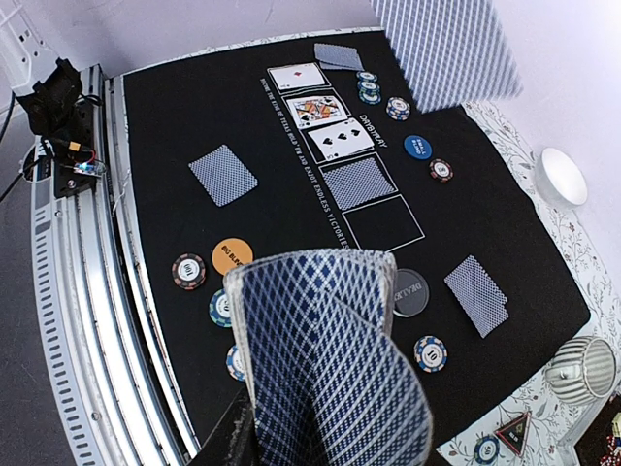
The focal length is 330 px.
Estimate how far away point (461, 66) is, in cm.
12.5
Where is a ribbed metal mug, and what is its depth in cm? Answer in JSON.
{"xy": [580, 373], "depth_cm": 29.7}
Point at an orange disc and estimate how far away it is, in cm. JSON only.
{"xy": [231, 252], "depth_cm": 38.3}
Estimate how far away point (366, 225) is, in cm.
42.6
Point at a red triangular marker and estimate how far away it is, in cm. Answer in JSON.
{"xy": [514, 432], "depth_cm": 32.1}
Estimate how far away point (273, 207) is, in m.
0.418
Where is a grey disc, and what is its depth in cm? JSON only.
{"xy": [412, 288], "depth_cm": 39.2}
